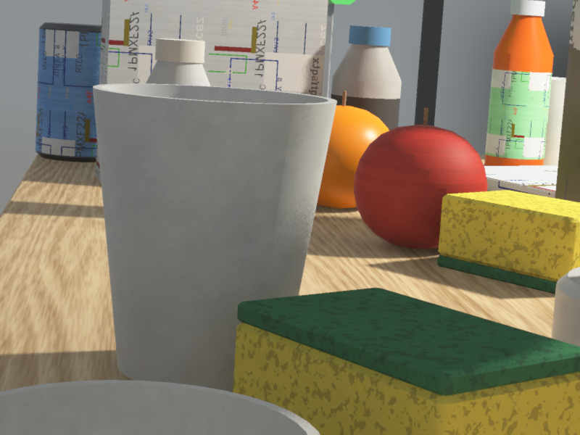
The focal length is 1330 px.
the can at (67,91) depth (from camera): 106.4 cm.
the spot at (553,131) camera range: 124.8 cm.
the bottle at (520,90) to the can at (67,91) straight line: 39.5 cm.
